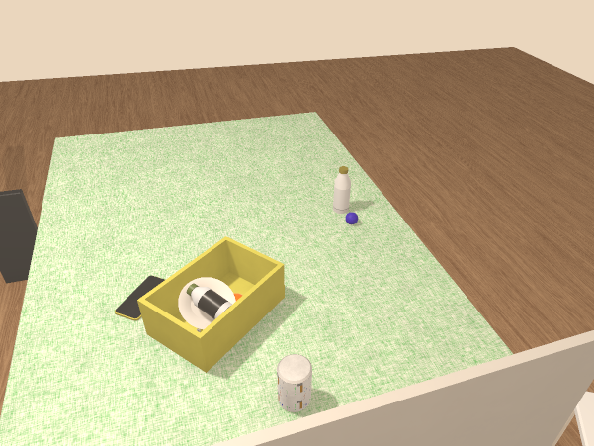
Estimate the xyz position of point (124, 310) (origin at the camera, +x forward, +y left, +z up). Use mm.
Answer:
(1252, 446, -225)

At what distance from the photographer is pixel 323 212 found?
5.354 ft

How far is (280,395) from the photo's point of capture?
39.48 inches

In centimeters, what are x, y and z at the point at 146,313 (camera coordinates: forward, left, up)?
(113.4, 35.2, -21.4)

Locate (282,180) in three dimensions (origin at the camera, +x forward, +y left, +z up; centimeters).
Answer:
(179.9, 5.6, 16.0)

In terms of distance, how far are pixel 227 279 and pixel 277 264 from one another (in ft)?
0.651

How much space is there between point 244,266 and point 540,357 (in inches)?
30.83

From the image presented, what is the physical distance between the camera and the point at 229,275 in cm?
136.7

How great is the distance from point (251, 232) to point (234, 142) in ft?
2.103

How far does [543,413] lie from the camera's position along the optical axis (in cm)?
94.2

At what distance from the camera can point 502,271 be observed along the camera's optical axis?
2647 mm

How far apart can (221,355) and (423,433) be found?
514 millimetres

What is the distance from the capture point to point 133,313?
4.070 ft

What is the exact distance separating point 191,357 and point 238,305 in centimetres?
16.1

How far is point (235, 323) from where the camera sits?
44.64 inches

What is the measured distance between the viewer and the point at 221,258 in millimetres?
1324

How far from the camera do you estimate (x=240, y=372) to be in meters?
1.103

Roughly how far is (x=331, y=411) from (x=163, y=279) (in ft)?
2.539
